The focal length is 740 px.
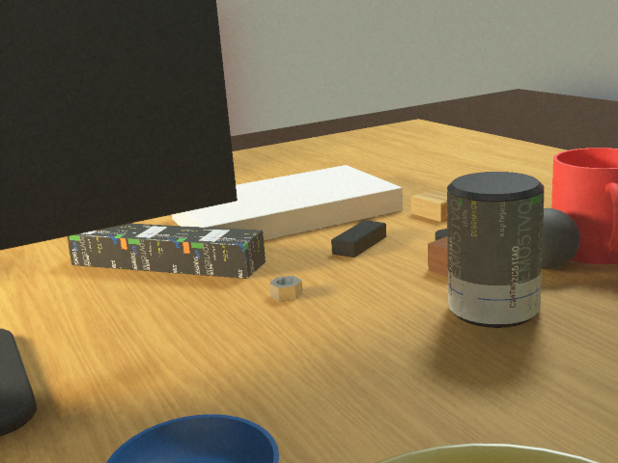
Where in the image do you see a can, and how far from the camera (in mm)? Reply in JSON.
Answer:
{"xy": [494, 248], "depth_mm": 557}

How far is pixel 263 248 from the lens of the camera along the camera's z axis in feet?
2.452

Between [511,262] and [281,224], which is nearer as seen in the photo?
[511,262]

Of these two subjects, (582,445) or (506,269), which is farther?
(506,269)

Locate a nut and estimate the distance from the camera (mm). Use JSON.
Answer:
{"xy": [286, 288], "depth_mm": 657}

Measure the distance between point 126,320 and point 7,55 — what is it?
0.248m

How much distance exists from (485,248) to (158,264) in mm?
343

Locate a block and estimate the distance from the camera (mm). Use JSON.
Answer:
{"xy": [358, 238], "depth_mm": 753}

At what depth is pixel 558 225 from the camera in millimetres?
657

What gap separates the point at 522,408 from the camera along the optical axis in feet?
1.555

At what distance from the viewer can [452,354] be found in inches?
21.55

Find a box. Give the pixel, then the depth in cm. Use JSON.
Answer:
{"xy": [300, 203], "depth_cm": 84.5}

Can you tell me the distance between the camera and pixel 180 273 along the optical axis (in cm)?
74.3

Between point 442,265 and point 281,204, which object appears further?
point 281,204

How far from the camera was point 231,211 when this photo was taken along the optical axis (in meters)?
0.832

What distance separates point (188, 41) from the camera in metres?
0.559

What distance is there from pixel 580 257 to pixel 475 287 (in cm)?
17.6

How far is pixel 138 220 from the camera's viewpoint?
575mm

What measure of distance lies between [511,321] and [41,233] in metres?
0.363

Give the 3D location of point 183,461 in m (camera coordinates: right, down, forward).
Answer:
(-0.074, 0.137, 0.439)

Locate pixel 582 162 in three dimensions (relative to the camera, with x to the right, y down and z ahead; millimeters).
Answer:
(274, -69, 740)
